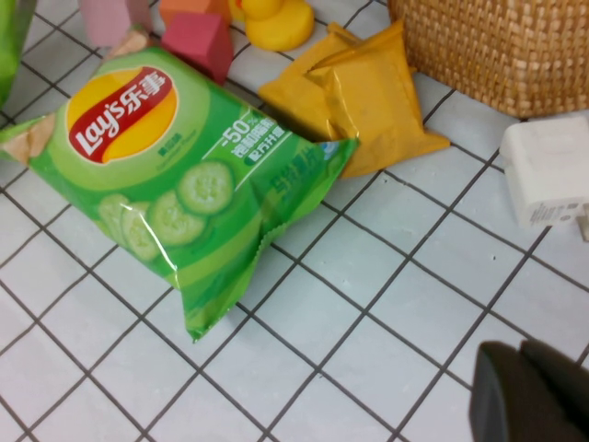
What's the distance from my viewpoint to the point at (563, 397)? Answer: 9.2 cm
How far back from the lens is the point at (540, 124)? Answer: 31.0 cm
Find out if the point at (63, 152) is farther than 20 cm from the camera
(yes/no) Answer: Yes
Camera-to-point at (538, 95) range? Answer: 33.2 cm
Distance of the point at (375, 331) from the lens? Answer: 29.4 cm
